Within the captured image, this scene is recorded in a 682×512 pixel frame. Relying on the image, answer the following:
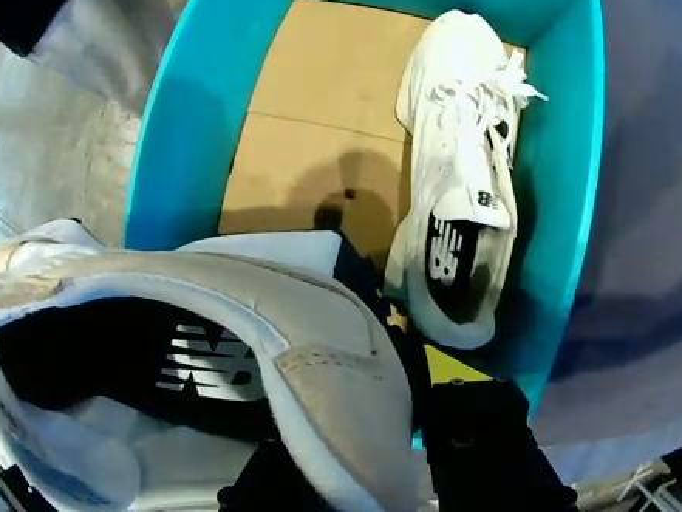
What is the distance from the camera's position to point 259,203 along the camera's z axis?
12.35 inches

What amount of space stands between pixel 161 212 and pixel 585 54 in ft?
1.123

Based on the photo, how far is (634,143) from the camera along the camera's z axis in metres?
0.264

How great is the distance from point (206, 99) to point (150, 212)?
0.337ft

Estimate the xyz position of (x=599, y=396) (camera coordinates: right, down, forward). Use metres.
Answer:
(0.340, 0.210, 0.316)

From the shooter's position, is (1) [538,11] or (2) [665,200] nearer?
(1) [538,11]

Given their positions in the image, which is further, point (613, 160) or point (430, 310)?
point (613, 160)

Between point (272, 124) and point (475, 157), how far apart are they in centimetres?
20.2

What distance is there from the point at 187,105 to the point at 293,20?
164 mm

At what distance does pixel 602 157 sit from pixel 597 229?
0.087 m

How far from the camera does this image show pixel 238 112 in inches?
11.34

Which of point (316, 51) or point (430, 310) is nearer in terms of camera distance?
point (430, 310)

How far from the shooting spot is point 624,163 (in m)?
0.271

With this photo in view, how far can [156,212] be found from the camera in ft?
0.721

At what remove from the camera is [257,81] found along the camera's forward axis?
0.296 metres

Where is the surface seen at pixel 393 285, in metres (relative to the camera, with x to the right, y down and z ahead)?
(0.046, 0.027, 0.289)

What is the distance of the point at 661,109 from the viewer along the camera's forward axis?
0.249 meters

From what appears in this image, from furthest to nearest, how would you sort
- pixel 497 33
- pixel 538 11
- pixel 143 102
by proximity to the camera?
pixel 143 102 > pixel 497 33 > pixel 538 11

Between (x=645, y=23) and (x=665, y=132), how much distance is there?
186 mm

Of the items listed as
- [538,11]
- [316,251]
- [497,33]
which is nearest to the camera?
[316,251]

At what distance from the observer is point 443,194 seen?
0.623 feet

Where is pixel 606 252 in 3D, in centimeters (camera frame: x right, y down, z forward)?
(30.6, 0.4, 28.9)

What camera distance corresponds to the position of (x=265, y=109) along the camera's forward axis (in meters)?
0.300
